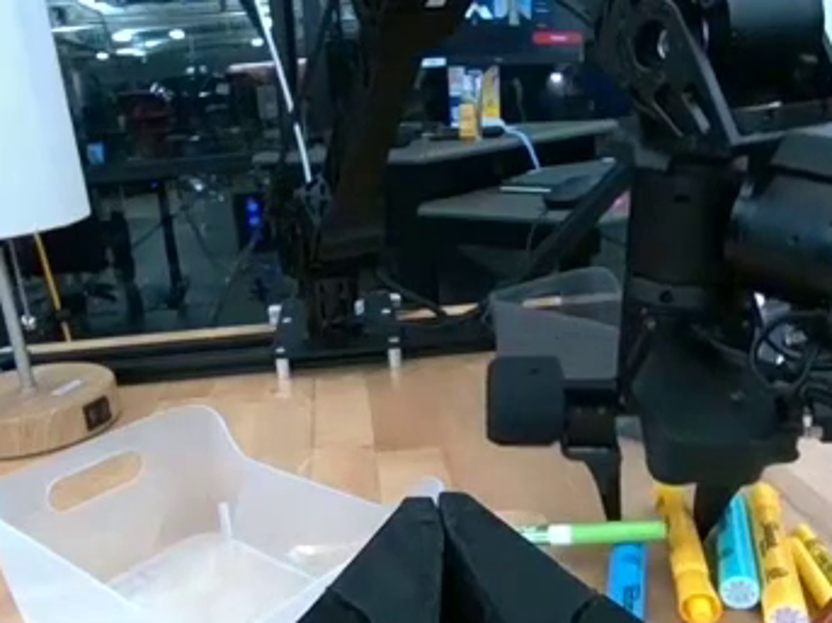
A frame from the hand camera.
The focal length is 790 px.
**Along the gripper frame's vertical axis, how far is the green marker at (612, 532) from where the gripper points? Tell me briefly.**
Move the gripper 5.9 inches down.

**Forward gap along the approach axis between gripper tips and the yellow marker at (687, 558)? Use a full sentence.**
Along the gripper's pointing direction, the yellow marker at (687, 558) lies ahead of the fingertips by 9.5 inches.

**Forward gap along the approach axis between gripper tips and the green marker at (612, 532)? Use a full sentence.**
Along the gripper's pointing direction, the green marker at (612, 532) lies ahead of the fingertips by 10.4 inches.

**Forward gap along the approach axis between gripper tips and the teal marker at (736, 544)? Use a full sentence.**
Along the gripper's pointing direction, the teal marker at (736, 544) lies ahead of the fingertips by 9.7 inches.

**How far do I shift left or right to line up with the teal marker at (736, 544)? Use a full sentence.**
Compared with the fingertips, the teal marker at (736, 544) sits off to the side by 6.8 inches right.

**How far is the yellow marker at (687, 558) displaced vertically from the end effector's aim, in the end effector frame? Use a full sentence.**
The up/down move of the end effector in its own frame that lines it up with the yellow marker at (687, 558) is 6.0 inches down.

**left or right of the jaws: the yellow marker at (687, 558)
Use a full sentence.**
The side of the gripper that the yellow marker at (687, 558) is on is the right.

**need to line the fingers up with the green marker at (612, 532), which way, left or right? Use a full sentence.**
Compared with the jaws, the green marker at (612, 532) is off to the right.

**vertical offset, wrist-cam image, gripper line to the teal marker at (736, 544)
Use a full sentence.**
In the end effector frame, the vertical misalignment between the approach axis and the teal marker at (736, 544) is 5.8 inches down.

